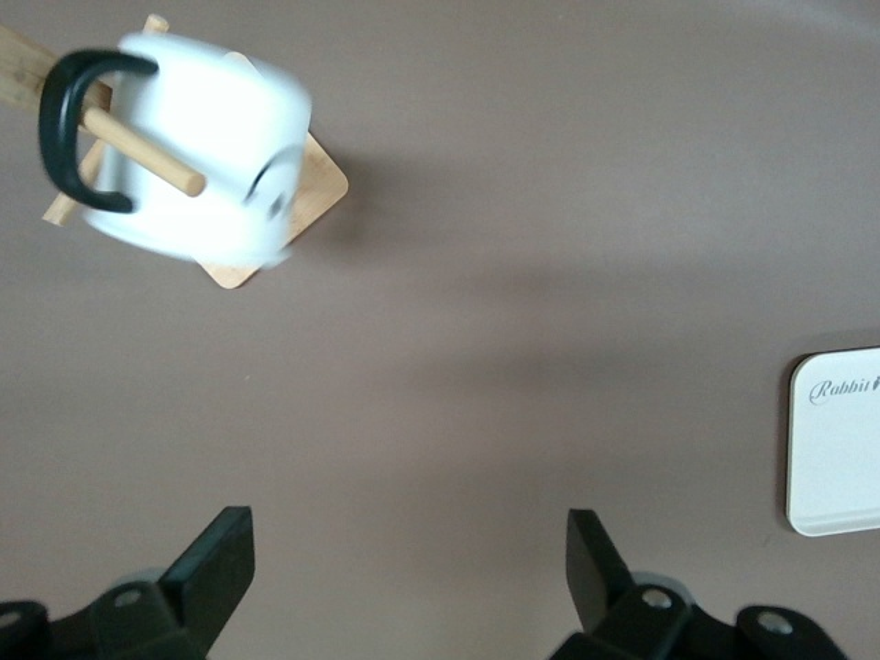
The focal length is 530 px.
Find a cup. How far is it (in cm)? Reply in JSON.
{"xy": [230, 116], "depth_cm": 22.4}
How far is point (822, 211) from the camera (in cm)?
57.1
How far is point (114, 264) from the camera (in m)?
0.51
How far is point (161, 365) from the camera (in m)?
0.53
